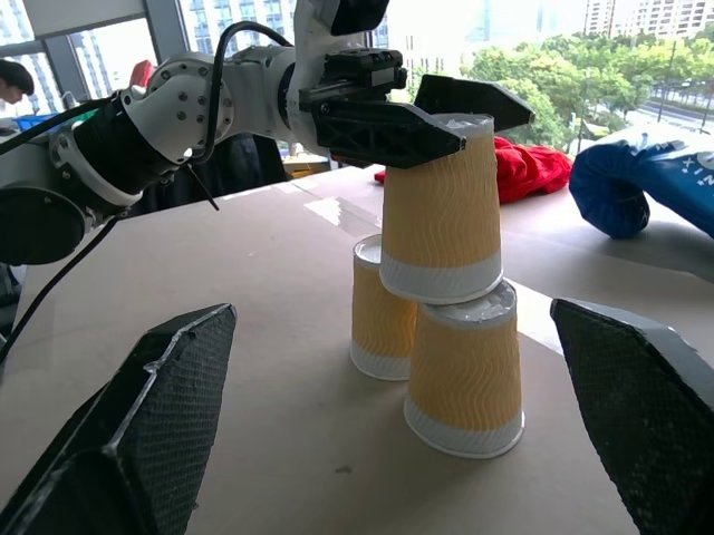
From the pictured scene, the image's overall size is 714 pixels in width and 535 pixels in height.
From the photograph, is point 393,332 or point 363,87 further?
point 393,332

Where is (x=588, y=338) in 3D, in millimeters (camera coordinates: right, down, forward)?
(46, 14, 86)

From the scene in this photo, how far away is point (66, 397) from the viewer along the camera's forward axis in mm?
307

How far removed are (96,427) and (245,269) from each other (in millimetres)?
433

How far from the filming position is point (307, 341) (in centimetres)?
35.6

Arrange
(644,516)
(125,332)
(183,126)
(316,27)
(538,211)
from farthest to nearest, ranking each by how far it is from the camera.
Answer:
(538,211) → (125,332) → (183,126) → (316,27) → (644,516)

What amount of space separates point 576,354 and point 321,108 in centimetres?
16.7

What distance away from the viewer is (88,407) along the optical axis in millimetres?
61

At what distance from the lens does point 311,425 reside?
0.28 meters

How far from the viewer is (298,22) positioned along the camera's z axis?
0.23 meters

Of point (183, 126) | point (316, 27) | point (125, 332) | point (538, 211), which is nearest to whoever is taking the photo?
point (316, 27)

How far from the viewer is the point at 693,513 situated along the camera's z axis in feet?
0.20

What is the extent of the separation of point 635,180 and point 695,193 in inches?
1.90

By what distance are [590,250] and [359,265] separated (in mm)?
291

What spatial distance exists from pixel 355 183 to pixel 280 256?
0.29 metres

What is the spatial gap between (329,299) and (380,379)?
121 mm

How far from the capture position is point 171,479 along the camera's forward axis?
6.7cm

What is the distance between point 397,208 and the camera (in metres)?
0.22

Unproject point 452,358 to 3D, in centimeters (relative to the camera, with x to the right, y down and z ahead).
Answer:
(5.3, 4.6, 22.8)

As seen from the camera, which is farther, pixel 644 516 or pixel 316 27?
pixel 316 27

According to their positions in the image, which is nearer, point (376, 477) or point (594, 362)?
point (594, 362)

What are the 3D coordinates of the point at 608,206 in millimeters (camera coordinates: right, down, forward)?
(266, -63, 452)

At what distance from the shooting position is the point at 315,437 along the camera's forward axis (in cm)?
26.7
